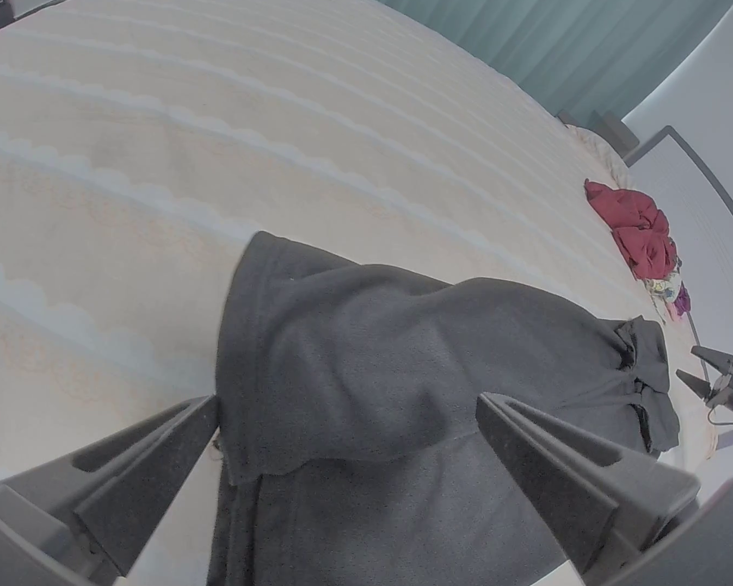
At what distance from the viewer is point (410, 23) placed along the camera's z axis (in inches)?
26.32

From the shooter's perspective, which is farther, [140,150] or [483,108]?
[483,108]

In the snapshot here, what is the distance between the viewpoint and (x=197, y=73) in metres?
0.171

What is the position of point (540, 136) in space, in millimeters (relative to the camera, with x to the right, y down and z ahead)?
(467, -398, 608)

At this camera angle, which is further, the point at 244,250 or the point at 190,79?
the point at 190,79

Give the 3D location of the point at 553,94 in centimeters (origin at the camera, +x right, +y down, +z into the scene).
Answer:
(110.3, -109.9, 121.1)

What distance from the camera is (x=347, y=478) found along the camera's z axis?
108 mm

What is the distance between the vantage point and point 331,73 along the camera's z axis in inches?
10.21

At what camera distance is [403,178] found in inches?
8.78

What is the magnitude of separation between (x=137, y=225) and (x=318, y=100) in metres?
0.197

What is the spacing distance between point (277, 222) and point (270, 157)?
0.054 meters

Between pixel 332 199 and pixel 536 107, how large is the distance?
1160 millimetres

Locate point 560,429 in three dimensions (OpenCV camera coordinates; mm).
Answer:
(55, 40, 68)

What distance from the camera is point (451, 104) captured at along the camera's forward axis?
1.254 ft

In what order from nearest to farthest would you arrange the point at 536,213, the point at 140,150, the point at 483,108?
the point at 140,150, the point at 536,213, the point at 483,108

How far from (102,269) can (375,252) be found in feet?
0.485

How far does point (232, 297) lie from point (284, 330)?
0.028 m

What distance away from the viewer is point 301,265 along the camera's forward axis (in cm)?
13.2

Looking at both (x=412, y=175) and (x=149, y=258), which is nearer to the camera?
(x=149, y=258)

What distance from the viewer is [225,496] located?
8.7 cm

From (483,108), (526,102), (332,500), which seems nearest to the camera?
(332,500)

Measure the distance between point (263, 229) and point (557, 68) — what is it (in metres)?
1.842

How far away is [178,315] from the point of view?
108 millimetres
